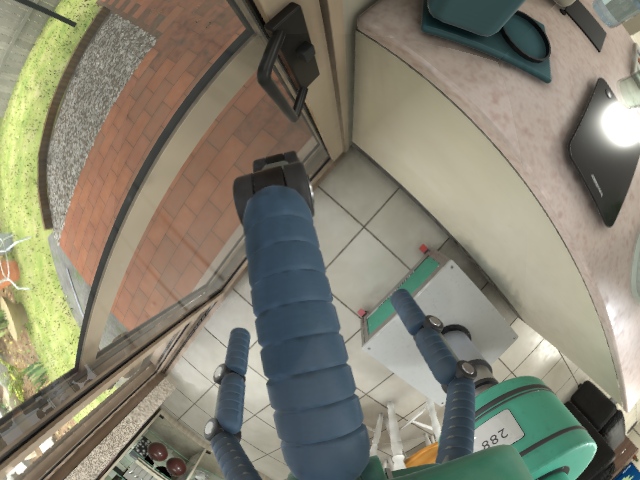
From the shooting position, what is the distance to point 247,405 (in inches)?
57.34

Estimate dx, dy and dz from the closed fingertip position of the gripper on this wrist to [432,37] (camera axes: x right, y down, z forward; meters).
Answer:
(0.154, -0.290, 0.076)

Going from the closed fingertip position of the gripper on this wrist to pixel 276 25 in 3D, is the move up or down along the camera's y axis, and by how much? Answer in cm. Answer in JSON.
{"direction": "up", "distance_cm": 21.9}

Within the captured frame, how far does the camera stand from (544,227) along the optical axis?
324mm

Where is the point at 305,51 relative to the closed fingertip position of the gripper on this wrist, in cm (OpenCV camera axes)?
(-0.8, -22.6, 5.6)

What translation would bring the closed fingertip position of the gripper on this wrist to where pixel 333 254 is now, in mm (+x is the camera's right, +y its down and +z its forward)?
(71, 43, 1063)

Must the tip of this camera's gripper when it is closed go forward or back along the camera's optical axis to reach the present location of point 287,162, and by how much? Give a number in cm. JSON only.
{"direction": "back", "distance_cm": 7.9}

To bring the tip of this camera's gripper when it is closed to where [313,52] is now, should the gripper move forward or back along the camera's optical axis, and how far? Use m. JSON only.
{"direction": "forward", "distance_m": 0.066}

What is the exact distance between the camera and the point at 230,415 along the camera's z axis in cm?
11.7

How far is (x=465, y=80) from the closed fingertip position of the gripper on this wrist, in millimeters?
308

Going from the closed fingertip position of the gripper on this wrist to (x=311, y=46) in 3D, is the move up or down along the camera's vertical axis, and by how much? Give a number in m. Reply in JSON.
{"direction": "up", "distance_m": 0.232}

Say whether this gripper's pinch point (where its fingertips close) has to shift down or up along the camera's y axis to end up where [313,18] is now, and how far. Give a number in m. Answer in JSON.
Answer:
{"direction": "up", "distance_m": 0.275}

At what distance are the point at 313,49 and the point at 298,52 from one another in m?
0.02

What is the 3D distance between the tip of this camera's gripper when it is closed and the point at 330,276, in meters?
1.09

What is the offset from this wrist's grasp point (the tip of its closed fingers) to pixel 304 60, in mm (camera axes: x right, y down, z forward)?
(-10, -224, 70)

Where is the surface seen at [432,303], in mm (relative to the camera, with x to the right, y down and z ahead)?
(418, 236, 898)

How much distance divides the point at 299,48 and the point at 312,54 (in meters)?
0.02

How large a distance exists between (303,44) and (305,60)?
1.9cm

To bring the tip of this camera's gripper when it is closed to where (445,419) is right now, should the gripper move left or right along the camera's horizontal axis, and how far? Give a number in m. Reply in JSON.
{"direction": "right", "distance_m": 0.065}

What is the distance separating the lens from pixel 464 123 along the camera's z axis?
0.31 m
